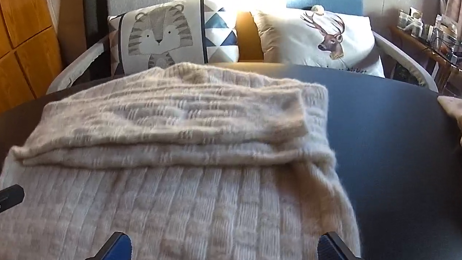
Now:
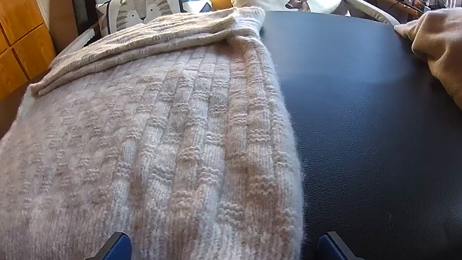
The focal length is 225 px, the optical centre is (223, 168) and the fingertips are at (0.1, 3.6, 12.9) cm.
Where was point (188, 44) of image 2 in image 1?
[234, 161]
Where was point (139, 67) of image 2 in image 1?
[158, 193]
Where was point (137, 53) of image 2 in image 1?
[155, 159]
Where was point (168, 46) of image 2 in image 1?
[203, 160]
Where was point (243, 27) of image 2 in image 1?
[319, 146]
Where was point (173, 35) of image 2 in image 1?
[212, 137]
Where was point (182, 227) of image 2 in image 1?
out of view
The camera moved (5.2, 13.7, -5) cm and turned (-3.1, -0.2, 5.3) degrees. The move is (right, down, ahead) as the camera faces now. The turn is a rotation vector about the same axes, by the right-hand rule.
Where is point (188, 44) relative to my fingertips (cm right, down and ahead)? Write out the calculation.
Match in image 1: (234, 161)
Lens distortion: too large to triangulate
Depth ≈ 25.9 cm
Right of the camera ≈ -4.6 cm
Down from the camera ≈ -16.3 cm
From the fingertips = (right, down, depth) - fingertips = (-4.6, -16.3, 25.9) - (0.1, 3.6, 12.9) = (-4.7, -19.9, 13.0) cm
If I closed now, would that point be between the fingertips? no
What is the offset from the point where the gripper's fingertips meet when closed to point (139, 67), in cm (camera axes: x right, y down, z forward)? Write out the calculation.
Match in image 1: (158, 193)
Lens distortion: too large to triangulate
Depth ≈ 24.9 cm
Right of the camera ≈ -10.6 cm
Down from the camera ≈ -12.9 cm
From the fingertips = (right, down, depth) - fingertips = (-10.6, -12.9, 24.9) - (0.1, 3.6, 12.9) = (-10.7, -16.5, 12.0) cm
If I closed now, would that point be between the fingertips? no
